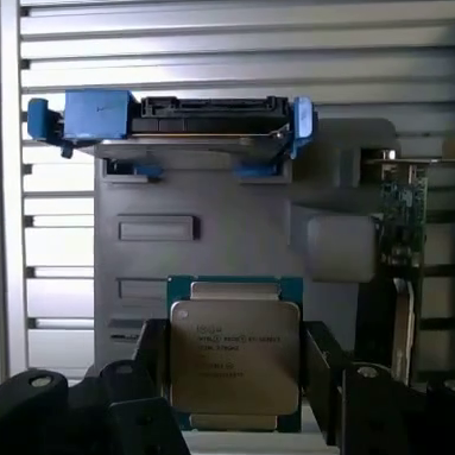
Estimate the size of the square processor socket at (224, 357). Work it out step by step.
Real size ≈ 3.7 cm
Endpoints: (170, 357), (299, 357)
Size in pixels = 299 − 170 = 129 px
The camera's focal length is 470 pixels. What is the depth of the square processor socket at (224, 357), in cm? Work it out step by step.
Depth = focal length × real size ÷ size in pixels = 470 × 3.7 ÷ 129 = 13.5 cm
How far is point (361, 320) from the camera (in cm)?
30.6
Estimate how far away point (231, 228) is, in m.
0.339
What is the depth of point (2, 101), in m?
0.358
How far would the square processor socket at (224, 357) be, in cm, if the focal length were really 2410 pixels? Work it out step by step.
Depth = focal length × real size ÷ size in pixels = 2410 × 3.7 ÷ 129 = 69.1 cm
